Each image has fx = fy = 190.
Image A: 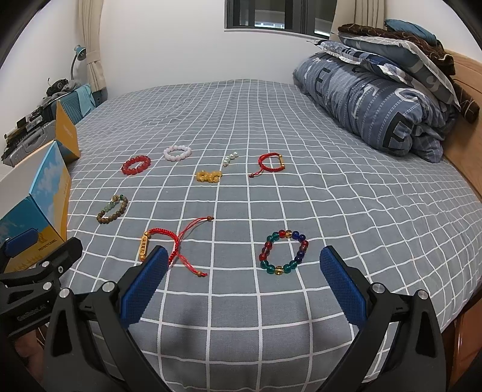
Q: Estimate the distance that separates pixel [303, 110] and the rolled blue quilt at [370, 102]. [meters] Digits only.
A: 0.395
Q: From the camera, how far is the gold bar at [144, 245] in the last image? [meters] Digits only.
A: 0.207
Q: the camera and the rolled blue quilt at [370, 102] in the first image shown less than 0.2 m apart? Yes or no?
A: No.
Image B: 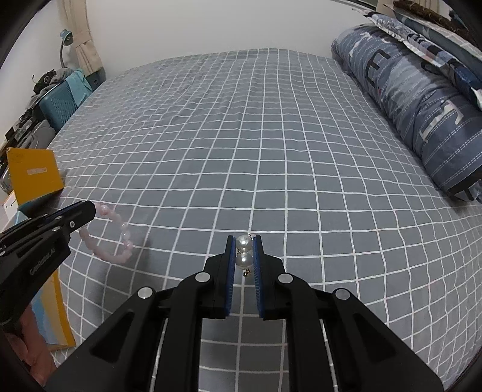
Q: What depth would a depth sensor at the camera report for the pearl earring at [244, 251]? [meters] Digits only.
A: 0.123
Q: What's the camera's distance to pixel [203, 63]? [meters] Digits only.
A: 0.703
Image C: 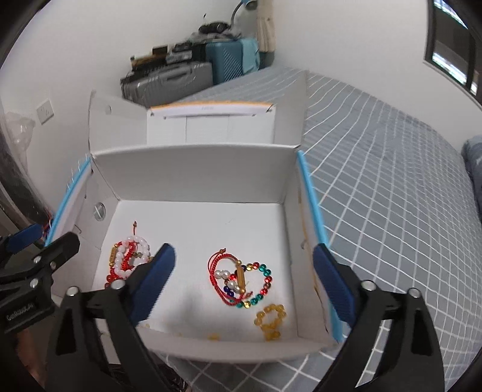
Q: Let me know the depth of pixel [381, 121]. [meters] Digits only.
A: 0.657
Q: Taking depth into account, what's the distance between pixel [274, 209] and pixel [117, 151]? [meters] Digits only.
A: 0.275
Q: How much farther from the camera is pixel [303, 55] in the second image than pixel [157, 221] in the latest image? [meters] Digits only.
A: 0.396
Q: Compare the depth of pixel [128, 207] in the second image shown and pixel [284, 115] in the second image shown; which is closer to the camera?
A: pixel [128, 207] in the second image shown
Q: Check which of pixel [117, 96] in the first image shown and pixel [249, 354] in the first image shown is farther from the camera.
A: pixel [117, 96] in the first image shown
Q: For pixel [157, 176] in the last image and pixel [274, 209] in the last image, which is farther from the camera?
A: pixel [274, 209] in the last image
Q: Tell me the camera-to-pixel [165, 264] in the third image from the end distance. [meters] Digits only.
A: 0.102
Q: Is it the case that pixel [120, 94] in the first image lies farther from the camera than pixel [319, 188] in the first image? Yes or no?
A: Yes.
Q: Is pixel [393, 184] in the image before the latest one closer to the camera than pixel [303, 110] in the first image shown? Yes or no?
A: Yes.
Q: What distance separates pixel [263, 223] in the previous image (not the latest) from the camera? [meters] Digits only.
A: 0.257
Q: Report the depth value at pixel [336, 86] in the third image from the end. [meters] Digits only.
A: 0.584
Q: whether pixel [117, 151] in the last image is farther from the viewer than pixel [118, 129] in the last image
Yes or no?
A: No.
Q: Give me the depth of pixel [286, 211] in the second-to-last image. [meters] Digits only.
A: 0.267
